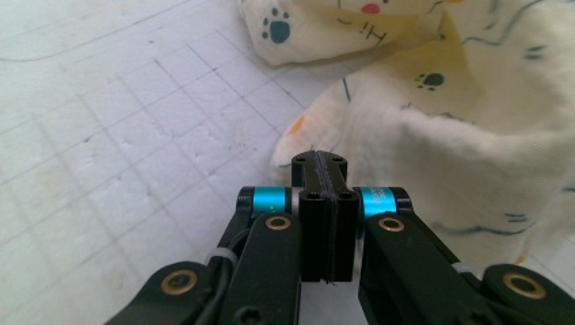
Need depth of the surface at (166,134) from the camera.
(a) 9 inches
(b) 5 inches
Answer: b
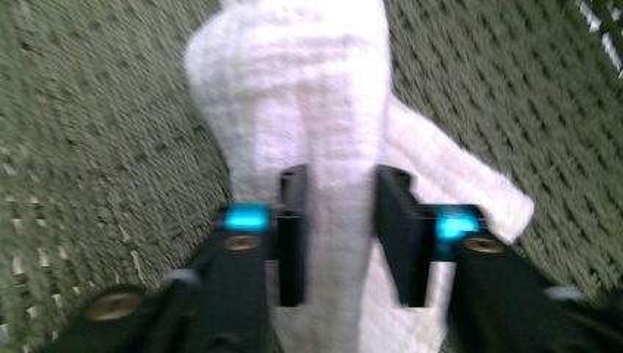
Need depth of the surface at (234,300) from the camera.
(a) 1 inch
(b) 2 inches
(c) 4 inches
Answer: b
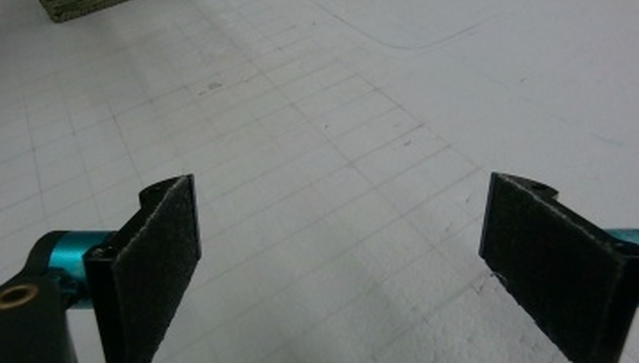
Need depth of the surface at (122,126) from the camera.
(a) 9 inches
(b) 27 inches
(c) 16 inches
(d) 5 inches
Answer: a
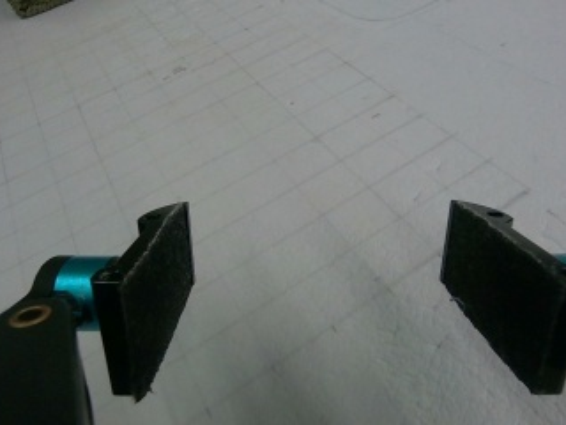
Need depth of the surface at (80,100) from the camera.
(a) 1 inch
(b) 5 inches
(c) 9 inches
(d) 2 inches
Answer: c
